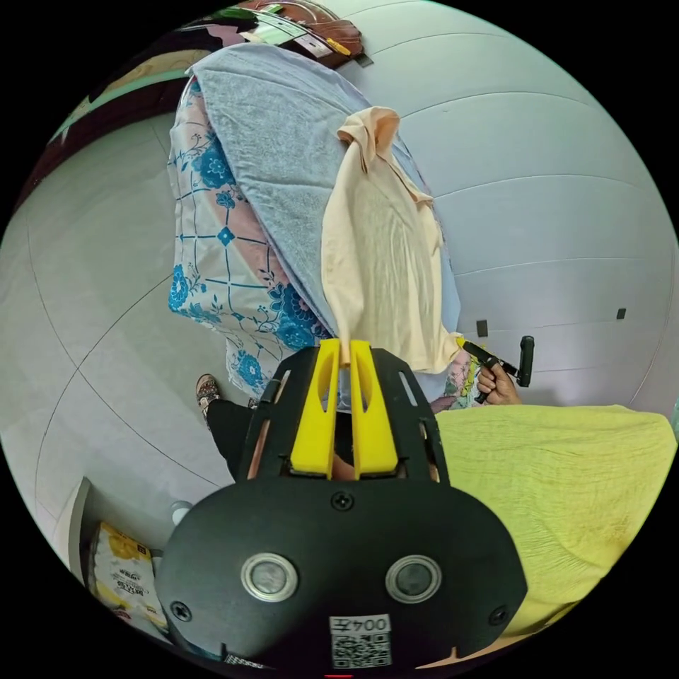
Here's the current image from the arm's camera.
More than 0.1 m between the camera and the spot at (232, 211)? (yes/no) Yes.
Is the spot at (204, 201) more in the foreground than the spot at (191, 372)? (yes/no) Yes.
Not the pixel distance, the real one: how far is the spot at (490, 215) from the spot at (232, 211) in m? About 1.853 m.
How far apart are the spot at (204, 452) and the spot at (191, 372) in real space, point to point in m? About 0.625 m.
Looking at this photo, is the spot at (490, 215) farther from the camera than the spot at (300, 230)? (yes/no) Yes.
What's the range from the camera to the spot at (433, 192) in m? About 1.262 m.
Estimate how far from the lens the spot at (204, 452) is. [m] About 1.184 m.
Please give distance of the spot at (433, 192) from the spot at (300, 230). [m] About 1.664 m.
